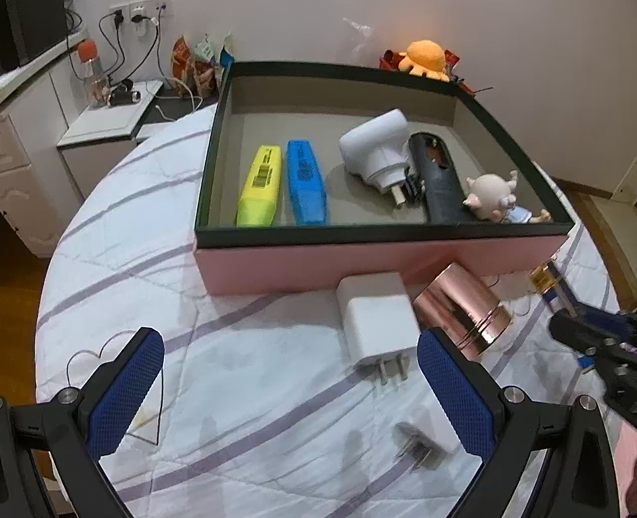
> Compared with point (537, 113), is point (41, 347) farther from the camera?
no
> Compared with point (260, 134), is point (508, 344) farther from the camera?
no
> Distance of point (408, 473) from the lens?
about 132 mm
> Kindly provide the distance between point (260, 134) and point (408, 473).
about 298 mm
> Depth estimate for point (154, 422), please.
about 128 mm
> how far point (205, 261) from point (508, 344)
about 208 mm
